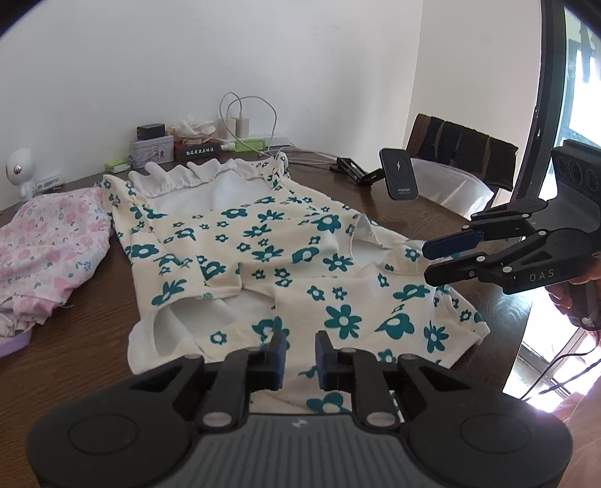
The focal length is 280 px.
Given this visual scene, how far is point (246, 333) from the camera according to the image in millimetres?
191

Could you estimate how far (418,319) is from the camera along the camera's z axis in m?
0.211

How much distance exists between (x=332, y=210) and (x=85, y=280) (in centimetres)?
32.2

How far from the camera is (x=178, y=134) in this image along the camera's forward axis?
578 mm

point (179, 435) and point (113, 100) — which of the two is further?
point (113, 100)

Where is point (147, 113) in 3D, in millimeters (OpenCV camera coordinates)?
(-378, -387, 534)

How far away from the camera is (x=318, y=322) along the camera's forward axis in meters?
0.203

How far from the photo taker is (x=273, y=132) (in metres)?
0.787

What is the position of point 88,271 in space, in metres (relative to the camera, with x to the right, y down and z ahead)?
(-0.207, 0.001, 0.214)

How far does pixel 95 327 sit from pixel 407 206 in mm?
484

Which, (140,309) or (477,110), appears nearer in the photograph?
(140,309)

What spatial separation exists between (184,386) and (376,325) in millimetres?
169

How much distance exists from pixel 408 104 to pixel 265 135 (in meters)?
0.819

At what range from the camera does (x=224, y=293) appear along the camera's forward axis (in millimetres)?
224

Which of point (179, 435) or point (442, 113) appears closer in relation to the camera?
point (179, 435)

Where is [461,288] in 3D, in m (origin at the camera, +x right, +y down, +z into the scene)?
(0.183, 0.021, 0.282)

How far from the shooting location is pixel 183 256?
0.792ft

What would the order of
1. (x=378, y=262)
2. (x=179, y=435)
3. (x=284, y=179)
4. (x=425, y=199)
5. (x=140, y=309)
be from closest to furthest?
(x=179, y=435), (x=140, y=309), (x=378, y=262), (x=284, y=179), (x=425, y=199)

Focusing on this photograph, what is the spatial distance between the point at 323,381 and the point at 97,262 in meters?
0.259

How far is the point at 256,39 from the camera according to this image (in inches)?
22.65

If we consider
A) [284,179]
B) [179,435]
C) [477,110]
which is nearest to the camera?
[179,435]

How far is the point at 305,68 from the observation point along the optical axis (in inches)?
28.32

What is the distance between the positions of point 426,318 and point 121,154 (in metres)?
0.720
